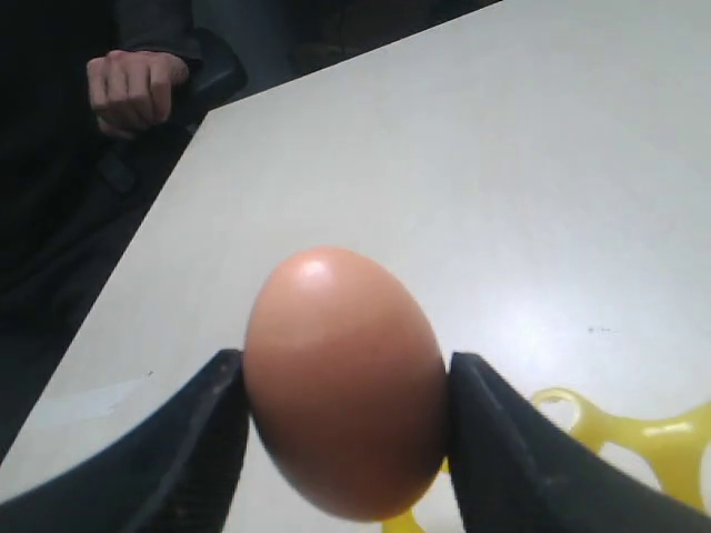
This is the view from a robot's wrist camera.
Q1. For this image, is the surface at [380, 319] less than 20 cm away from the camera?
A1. Yep.

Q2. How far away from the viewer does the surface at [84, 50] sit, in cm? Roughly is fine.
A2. Around 57 cm.

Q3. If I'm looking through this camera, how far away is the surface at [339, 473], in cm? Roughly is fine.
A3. Around 10 cm.

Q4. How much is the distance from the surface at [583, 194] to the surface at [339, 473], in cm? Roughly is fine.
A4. Around 21 cm.

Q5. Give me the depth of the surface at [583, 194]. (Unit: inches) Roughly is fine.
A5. Around 11 in.

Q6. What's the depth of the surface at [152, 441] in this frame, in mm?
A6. Around 79 mm.

